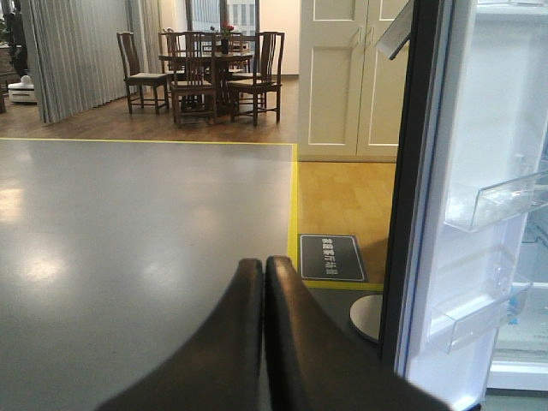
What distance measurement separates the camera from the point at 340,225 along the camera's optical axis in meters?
2.34

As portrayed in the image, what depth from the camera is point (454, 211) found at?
78.5cm

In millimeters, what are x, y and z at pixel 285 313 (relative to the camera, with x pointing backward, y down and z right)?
(-89, 26, 5)

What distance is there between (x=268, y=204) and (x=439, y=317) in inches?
69.91

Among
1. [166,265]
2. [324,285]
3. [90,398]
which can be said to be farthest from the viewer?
[166,265]

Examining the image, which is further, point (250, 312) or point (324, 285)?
point (324, 285)

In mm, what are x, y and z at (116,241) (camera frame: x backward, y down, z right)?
(-2183, 280, -761)

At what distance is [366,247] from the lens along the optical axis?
82.95 inches

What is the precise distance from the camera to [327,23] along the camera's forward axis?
3.26 meters

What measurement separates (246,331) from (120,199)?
2.83 meters

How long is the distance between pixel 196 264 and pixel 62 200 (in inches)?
49.93

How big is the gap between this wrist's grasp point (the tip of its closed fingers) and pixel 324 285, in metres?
1.74

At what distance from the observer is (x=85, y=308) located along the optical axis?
166.5 centimetres

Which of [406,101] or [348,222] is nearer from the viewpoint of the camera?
[406,101]

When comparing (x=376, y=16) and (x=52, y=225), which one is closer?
(x=52, y=225)

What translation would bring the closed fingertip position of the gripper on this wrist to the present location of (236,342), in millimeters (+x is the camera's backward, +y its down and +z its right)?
(44, -2, -5)

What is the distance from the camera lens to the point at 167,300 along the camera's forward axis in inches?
67.03

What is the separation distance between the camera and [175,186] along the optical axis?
2972mm

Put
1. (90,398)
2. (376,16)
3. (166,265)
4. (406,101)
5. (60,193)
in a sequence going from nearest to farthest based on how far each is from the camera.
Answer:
(406,101) → (90,398) → (166,265) → (60,193) → (376,16)

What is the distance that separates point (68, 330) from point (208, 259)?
2.166 ft

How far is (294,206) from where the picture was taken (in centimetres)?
257.4

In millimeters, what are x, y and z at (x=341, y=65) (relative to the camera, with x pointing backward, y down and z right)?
(-3352, -967, 611)

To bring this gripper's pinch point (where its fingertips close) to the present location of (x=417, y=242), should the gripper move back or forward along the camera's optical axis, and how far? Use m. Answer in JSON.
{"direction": "forward", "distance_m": 0.685}

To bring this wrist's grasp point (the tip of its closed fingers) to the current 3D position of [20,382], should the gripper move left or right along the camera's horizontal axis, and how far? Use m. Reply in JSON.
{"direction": "left", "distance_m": 0.751}

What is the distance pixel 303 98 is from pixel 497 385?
2.62 metres

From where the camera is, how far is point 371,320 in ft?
5.04
